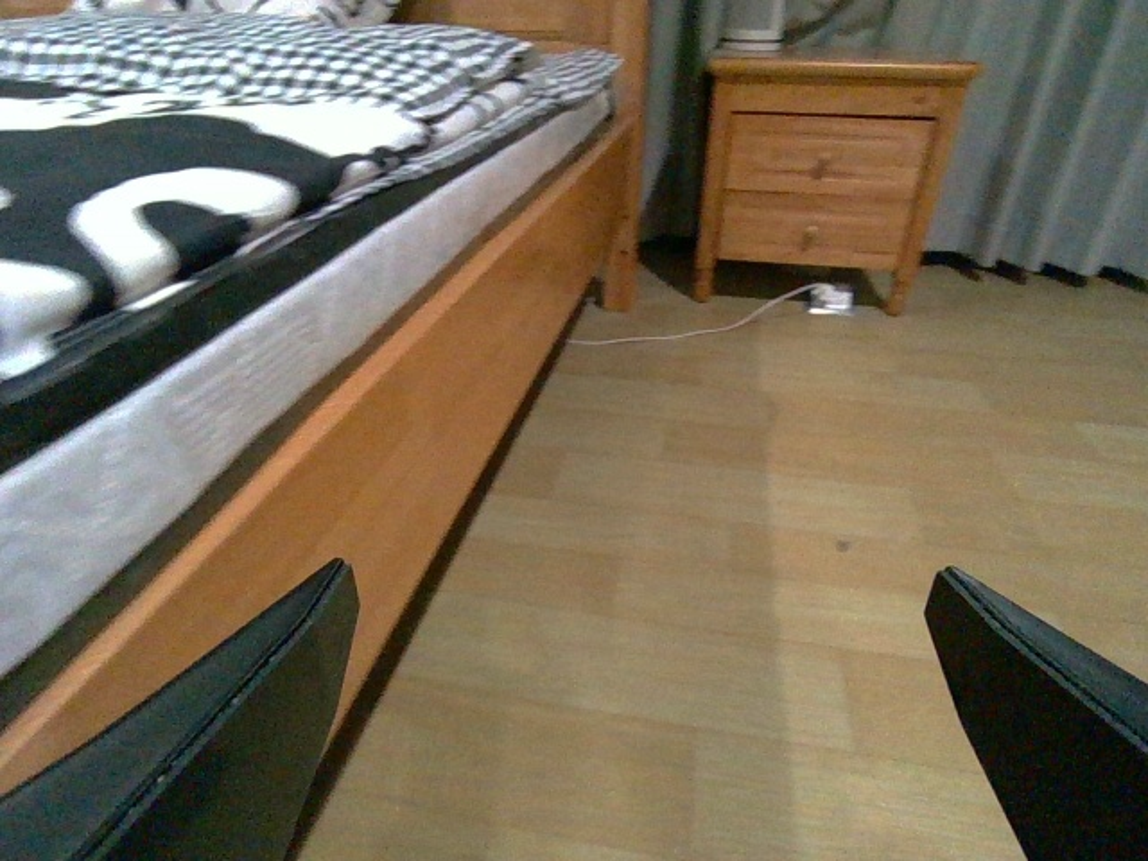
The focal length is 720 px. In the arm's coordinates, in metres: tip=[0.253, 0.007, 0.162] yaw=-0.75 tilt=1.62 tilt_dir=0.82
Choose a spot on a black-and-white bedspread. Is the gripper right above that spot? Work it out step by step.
Black-and-white bedspread: at (173, 196)
Where the gripper would land: below the picture
Error right in the picture ≈ -0.201 m
Error up in the picture ≈ 0.276 m
Picture right, in the arm's axes = (cos(yaw), sin(yaw)) = (cos(-0.75), sin(-0.75)) = (0.732, -0.682)
Picture up, in the arm's axes = (-sin(yaw), cos(yaw)) = (0.682, 0.732)
Move = error right × picture right + error up × picture up = -0.201 × (0.732, -0.682) + 0.276 × (0.682, 0.732) = (0.041, 0.339) m
New position = tip + move = (0.253, 0.007) + (0.041, 0.339) = (0.294, 0.346) m
Length of the move = √(0.041² + 0.339²) = 0.341 m
Lined up (within 0.02 m)? 0.341 ≥ 0.02, so no
